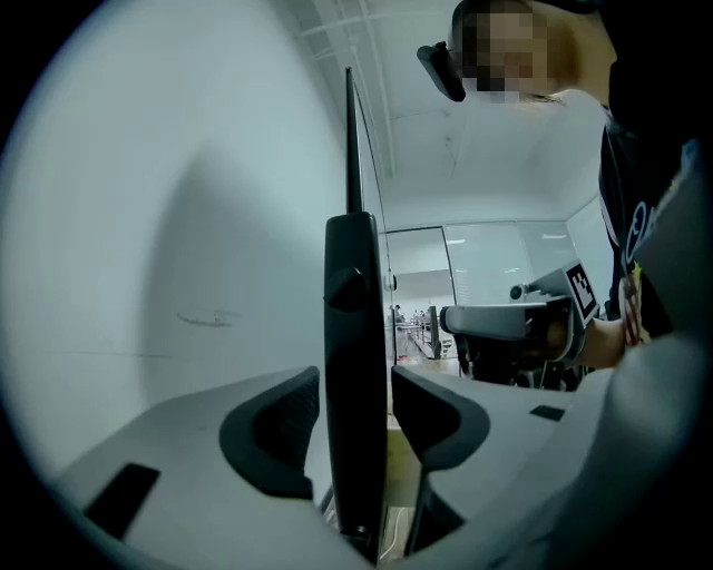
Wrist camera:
the surface at (404, 237) / the surface at (304, 228) distance ... 1.89m
the surface at (410, 210) / the surface at (328, 131) distance ... 1.58m
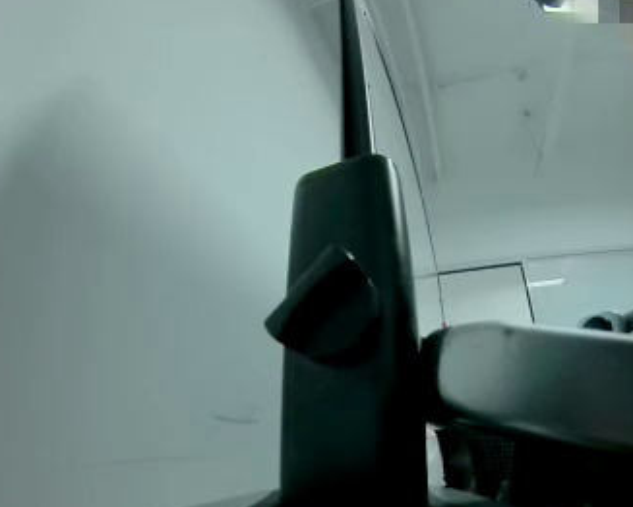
the surface at (113, 360) / the surface at (151, 271) distance ... 0.14m
the surface at (552, 213) / the surface at (448, 283) distance ... 1.18m
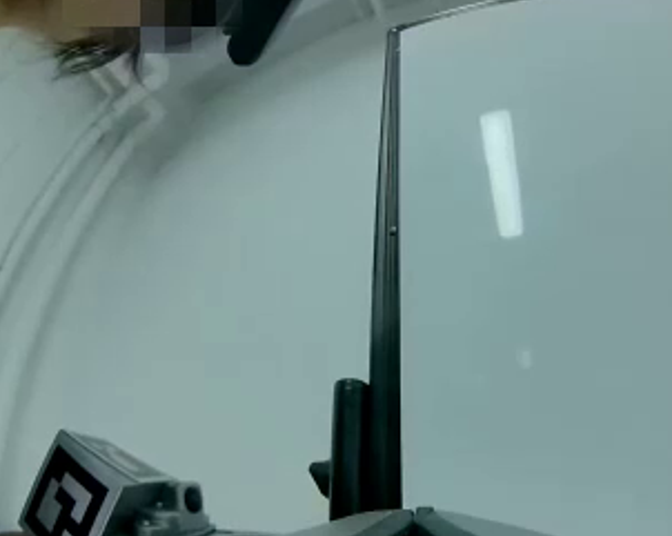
the surface at (194, 285) / the surface at (228, 437) distance ... 0.49m
the surface at (341, 328) / the surface at (241, 290) distance ... 0.35m
